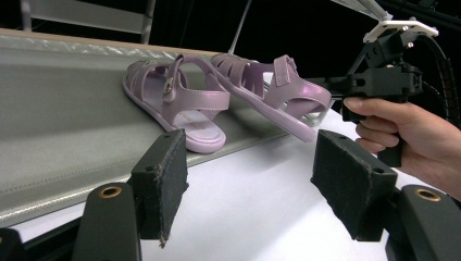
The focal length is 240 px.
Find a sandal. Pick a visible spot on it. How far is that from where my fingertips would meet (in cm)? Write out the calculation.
Where the fingertips would meet: pixel (250, 146), depth ≈ 11.4 cm
Sandal: pixel (185, 108), depth ≈ 21.9 cm
Ahead = object depth − fingertip depth = 21.9 − 11.4 = 10.5 cm
Right of the fingertips ≈ -5.1 cm
Down from the fingertips ≈ -2.8 cm
Distance = √(ahead² + right² + down²) = √(10.5² + (-5.1)² + (-2.8)²) = 12.0 cm
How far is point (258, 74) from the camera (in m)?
0.296
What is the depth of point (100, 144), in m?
0.207
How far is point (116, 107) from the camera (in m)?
0.258
